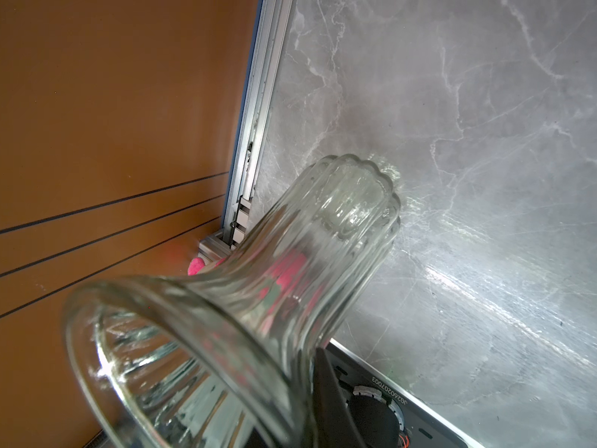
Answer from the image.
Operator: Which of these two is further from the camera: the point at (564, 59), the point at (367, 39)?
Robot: The point at (367, 39).
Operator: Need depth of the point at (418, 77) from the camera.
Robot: Approximately 0.195 metres.
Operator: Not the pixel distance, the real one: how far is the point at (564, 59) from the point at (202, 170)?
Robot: Approximately 0.337 metres.
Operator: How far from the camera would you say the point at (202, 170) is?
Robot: Approximately 0.320 metres.
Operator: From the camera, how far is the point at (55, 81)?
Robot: Approximately 0.165 metres.
